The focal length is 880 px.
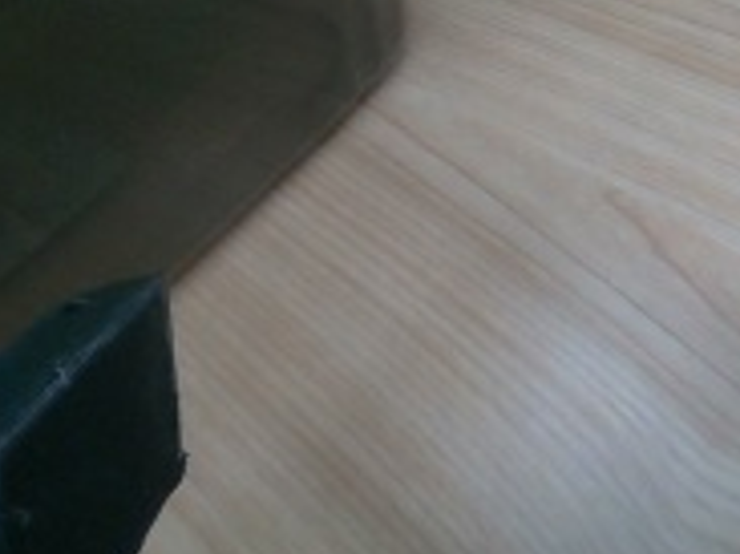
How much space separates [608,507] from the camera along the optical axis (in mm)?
136

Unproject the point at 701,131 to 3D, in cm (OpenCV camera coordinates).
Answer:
(6.8, -3.0, 17.6)

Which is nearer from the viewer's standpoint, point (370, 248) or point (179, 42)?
point (370, 248)

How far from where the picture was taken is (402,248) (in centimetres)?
17.4

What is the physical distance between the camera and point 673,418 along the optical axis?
14.2cm

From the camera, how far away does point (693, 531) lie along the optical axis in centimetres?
13.1

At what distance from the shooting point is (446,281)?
167 mm

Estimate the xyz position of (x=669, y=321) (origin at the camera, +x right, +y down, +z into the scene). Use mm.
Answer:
(53, 8, 152)

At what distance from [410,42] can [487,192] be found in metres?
0.05

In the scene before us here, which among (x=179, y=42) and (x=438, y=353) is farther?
(x=179, y=42)

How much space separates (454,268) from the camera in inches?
6.64

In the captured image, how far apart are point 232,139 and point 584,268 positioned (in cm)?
8.2

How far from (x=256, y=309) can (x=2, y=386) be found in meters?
0.10

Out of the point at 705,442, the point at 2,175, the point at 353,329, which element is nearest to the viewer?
the point at 705,442

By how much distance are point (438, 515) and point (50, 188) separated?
10.7cm

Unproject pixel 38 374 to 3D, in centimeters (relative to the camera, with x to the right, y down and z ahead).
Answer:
(-2.8, 0.8, 7.7)

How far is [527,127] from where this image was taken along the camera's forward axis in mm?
186

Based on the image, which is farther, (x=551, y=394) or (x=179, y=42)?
(x=179, y=42)

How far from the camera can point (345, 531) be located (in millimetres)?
143

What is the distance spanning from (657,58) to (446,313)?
0.08 meters

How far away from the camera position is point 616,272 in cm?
16.1

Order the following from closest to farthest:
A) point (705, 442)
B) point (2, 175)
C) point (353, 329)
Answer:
point (705, 442) → point (353, 329) → point (2, 175)

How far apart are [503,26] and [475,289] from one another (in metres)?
0.07
